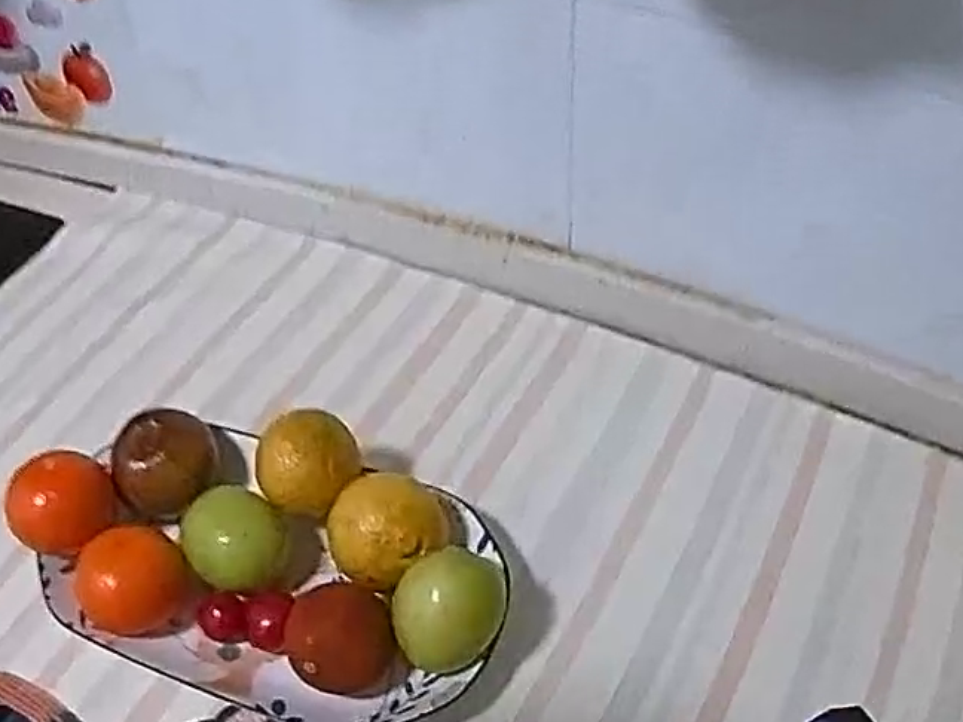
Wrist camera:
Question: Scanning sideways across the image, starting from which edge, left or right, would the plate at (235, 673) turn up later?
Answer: right

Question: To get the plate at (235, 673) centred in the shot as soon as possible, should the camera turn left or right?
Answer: left

